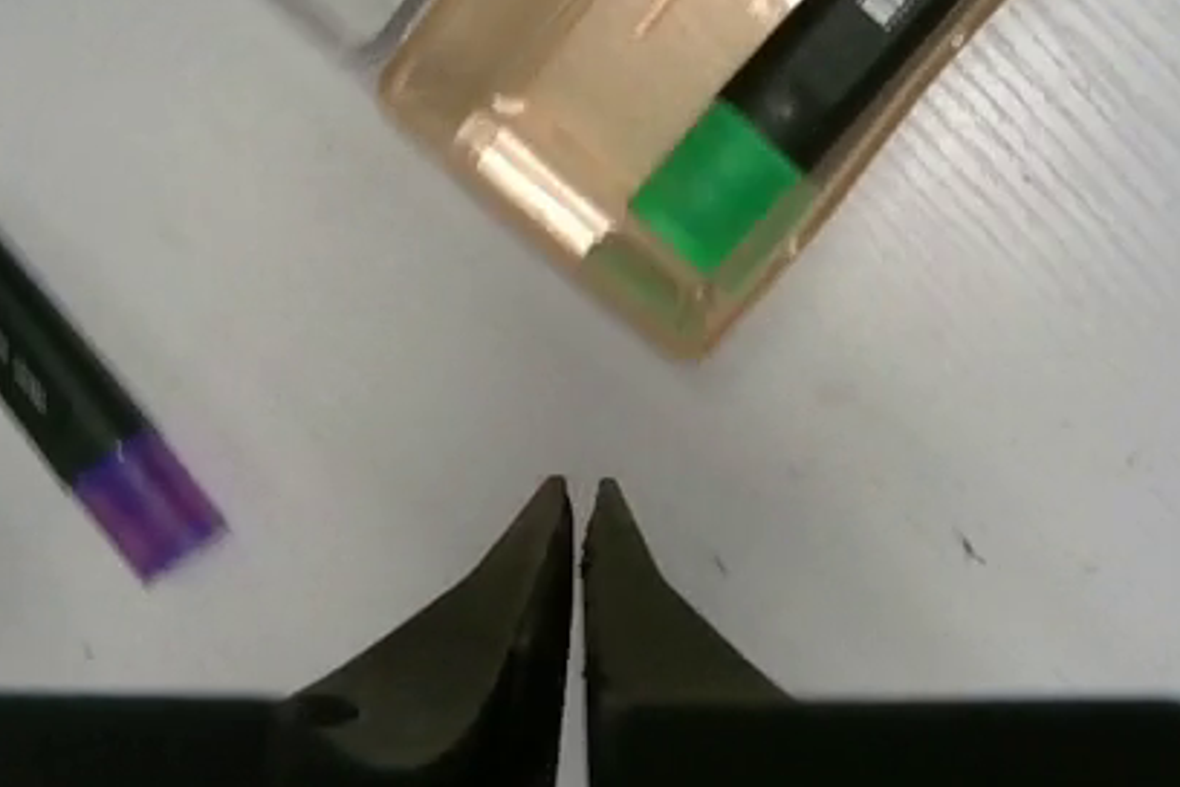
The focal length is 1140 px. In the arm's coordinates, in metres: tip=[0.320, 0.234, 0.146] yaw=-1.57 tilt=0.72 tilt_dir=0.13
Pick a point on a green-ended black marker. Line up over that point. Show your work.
Green-ended black marker: pixel (837, 53)
Where the gripper would land: (661, 351)
Gap right in the picture ≈ 0.038 m
Gap up in the picture ≈ 0.069 m
Picture right, in the arm's axes = (cos(yaw), sin(yaw)) = (cos(-1.57), sin(-1.57)) = (0.001, -1.000)
Picture up, in the arm's axes = (-sin(yaw), cos(yaw)) = (1.000, 0.001)
Move = gap right × picture right + gap up × picture up = 0.038 × (0.001, -1.000) + 0.069 × (1.000, 0.001) = (0.069, -0.038) m
New position = tip + move = (0.320, 0.234) + (0.069, -0.038) = (0.389, 0.196) m
Length of the move = √(0.069² + (-0.038)²) = 0.079 m
Already lined up (within 0.02 m)? 0.079 ≥ 0.02, so no
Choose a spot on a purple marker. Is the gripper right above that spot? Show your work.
Purple marker: pixel (39, 366)
Where the gripper would land: (661, 351)
Gap right in the picture ≈ -0.156 m
Gap up in the picture ≈ -0.005 m
Picture right, in the arm's axes = (cos(yaw), sin(yaw)) = (cos(-1.57), sin(-1.57)) = (0.001, -1.000)
Picture up, in the arm's axes = (-sin(yaw), cos(yaw)) = (1.000, 0.001)
Move = gap right × picture right + gap up × picture up = -0.156 × (0.001, -1.000) + (-0.005) × (1.000, 0.001) = (-0.005, 0.156) m
New position = tip + move = (0.320, 0.234) + (-0.005, 0.156) = (0.315, 0.390) m
Length of the move = √((-0.005)² + 0.156²) = 0.156 m
Lined up (within 0.02 m)? 0.156 ≥ 0.02, so no
